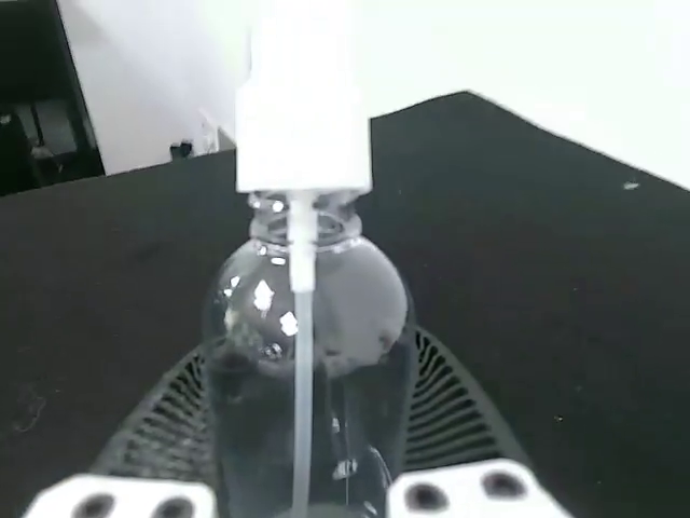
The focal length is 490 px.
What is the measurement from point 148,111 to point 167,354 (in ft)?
4.940

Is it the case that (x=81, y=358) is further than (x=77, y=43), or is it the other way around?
(x=77, y=43)

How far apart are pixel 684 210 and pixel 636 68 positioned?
0.387ft

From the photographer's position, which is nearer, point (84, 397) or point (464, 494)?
point (464, 494)

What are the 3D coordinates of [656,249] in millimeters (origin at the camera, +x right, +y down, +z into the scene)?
(158, -2, 244)

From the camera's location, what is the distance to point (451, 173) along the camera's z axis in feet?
0.992

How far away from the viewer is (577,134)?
0.385 metres

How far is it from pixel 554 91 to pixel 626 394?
281mm

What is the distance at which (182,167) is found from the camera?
12.24 inches

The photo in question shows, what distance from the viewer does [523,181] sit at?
0.293 metres

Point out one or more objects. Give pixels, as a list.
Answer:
- dip tube (300, 368)

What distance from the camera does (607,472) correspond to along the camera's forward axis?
16.1 cm

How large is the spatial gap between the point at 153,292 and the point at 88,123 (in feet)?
5.024

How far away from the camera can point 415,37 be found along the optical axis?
0.501 meters

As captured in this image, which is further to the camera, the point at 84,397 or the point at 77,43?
the point at 77,43

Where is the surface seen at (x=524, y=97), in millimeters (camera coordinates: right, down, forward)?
(157, -131, 415)

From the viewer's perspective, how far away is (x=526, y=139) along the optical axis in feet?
1.098

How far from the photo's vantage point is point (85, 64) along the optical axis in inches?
56.35
